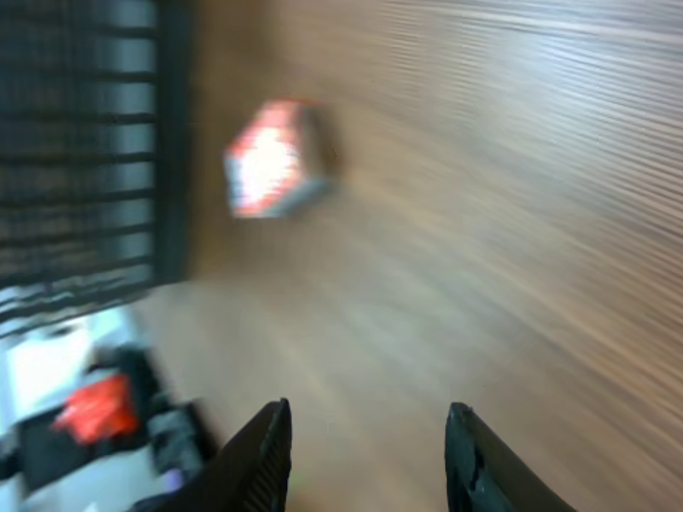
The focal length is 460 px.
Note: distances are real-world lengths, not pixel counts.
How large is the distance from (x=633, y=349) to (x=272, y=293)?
10.21 inches

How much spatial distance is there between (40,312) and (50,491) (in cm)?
252.1

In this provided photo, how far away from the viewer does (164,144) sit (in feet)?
1.478

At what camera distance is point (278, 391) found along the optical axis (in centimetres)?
37.4

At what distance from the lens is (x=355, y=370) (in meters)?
0.285

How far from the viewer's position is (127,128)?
42.6 cm

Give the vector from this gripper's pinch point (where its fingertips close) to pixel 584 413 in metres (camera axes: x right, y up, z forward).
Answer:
(0.087, -0.025, 0.074)

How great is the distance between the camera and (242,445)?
0.073m

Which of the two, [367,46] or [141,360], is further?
[141,360]

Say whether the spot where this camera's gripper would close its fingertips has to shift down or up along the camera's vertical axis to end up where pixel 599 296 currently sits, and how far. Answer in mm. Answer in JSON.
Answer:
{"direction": "up", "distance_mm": 20}

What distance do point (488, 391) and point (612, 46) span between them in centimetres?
14.4

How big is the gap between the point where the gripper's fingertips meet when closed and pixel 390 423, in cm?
18.0

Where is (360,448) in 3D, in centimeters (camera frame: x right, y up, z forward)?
(1.3, -12.1, 29.0)

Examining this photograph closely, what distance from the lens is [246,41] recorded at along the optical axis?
1.149ft

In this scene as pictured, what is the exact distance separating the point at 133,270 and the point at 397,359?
340 mm

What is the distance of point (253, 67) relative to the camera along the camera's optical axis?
0.346 metres

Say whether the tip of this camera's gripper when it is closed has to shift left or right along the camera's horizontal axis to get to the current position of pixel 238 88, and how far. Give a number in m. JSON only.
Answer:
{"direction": "left", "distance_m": 0.086}

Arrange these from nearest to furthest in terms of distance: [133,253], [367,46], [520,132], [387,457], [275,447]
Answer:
[275,447]
[520,132]
[367,46]
[387,457]
[133,253]

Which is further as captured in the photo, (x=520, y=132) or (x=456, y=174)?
(x=456, y=174)

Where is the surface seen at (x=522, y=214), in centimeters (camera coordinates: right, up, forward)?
(7.3, 1.7, 18.0)

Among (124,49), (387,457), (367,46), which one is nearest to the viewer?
(367,46)

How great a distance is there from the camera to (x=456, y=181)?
0.673 feet

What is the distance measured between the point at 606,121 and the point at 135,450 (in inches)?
112.23

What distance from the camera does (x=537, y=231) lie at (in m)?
0.176

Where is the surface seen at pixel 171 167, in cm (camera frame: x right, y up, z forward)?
(-16.7, 8.8, 46.3)

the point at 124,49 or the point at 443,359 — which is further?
the point at 124,49
